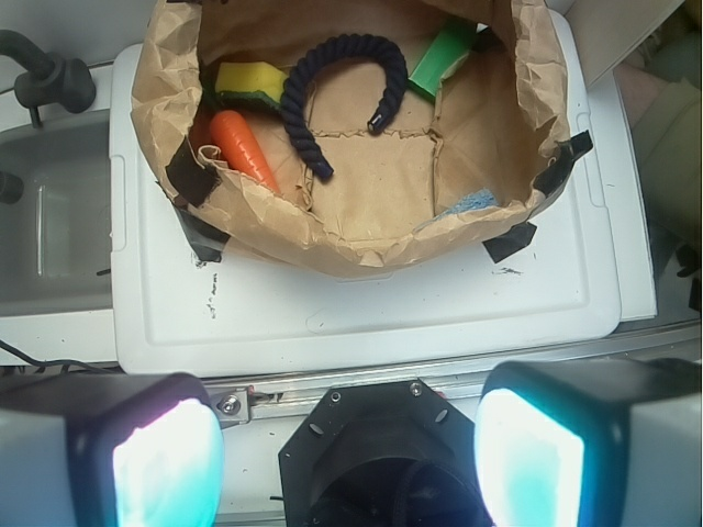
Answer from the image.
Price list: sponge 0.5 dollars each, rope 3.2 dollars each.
**Question:** Find the depth of the sink near (x=49, y=210). Give it in inches. Reply in plain English.
**Answer:** Roughly 12.3 in.

**Question:** Tell which is farther away: the white plastic lid near (x=363, y=313) or pixel (x=208, y=167). Reply in plain English.
**Answer:** The white plastic lid near (x=363, y=313), by depth.

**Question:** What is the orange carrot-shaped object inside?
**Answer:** A brown paper bag

**Question:** Camera distance of pixel (x=60, y=204)? Give it in inches. Reply in plain English.
**Answer:** About 12.2 in.

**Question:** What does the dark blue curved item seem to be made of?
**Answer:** Twisted rope

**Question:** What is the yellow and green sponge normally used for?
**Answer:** It is normally used for scrubbing and cleaning dishes or surfaces.

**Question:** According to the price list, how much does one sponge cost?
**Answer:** One sponge costs 0.5 dollars.

